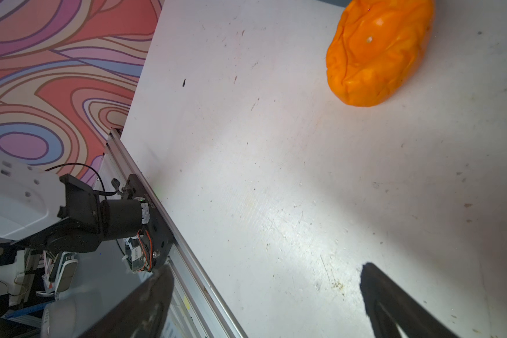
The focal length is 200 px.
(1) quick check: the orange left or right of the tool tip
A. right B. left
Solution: A
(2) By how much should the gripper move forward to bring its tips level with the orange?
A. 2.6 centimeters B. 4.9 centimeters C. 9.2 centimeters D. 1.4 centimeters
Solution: C
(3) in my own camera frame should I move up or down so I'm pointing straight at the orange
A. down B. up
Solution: B
